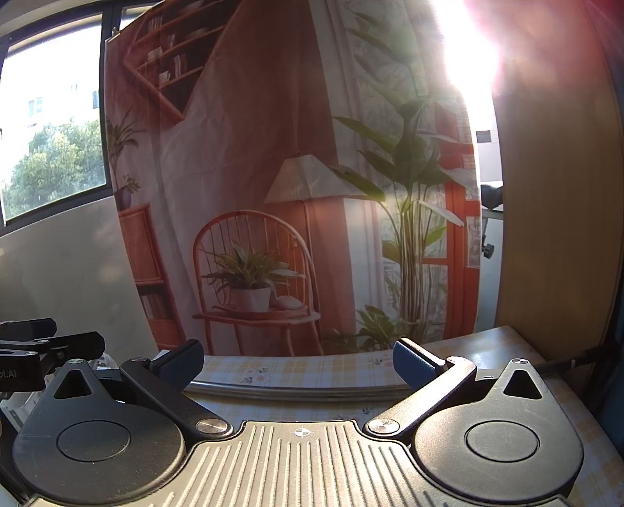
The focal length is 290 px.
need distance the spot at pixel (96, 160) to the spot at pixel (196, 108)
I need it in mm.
866 millimeters.

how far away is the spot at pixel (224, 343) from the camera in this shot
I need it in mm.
1038 millimeters.

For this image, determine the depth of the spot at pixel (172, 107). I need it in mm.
779 millimeters.

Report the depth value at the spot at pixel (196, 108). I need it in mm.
765 millimeters.

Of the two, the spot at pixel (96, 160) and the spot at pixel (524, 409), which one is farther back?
The spot at pixel (96, 160).

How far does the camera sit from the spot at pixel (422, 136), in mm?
655 millimeters.

